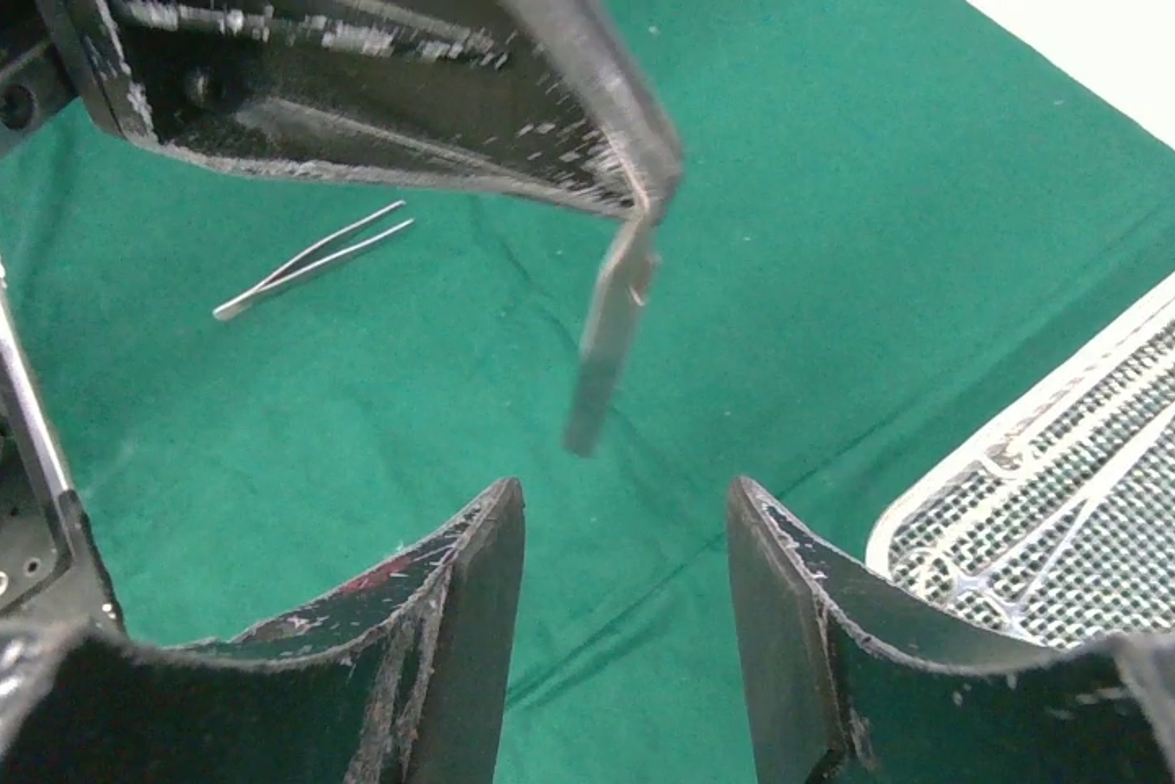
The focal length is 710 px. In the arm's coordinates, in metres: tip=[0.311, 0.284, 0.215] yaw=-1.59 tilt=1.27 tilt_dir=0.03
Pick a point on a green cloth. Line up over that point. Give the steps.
Green cloth: pixel (931, 213)
Where the gripper would land: (699, 601)
Offset right in the picture ≈ 0.129 m
Offset up in the picture ≈ 0.195 m
Picture right, in the arm's axes = (cos(yaw), sin(yaw)) = (cos(-1.59), sin(-1.59)) = (-0.019, -1.000)
Picture up, in the arm's axes = (-sin(yaw), cos(yaw)) = (1.000, -0.019)
Move = offset right * picture right + offset up * picture up = 0.129 * (-0.019, -1.000) + 0.195 * (1.000, -0.019) = (0.193, -0.133) m
Goal = tip + move = (0.311, 0.284) + (0.193, -0.133) = (0.504, 0.151) m
Distance to move = sqrt(0.193^2 + (-0.133)^2) = 0.234 m
Lined up before the move (within 0.02 m)? 0.234 >= 0.02, so no
